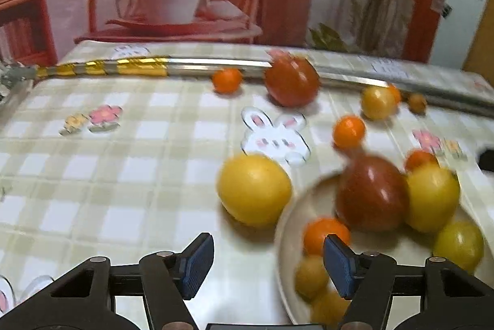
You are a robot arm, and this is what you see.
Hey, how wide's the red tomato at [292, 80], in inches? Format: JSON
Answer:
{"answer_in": 2.6}
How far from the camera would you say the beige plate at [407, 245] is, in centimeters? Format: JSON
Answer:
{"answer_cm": 23.2}
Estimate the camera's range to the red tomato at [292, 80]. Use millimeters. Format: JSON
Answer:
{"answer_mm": 338}
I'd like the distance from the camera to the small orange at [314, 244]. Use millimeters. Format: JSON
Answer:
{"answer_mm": 200}
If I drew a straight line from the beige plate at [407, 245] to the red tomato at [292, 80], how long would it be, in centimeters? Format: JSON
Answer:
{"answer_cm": 21.6}
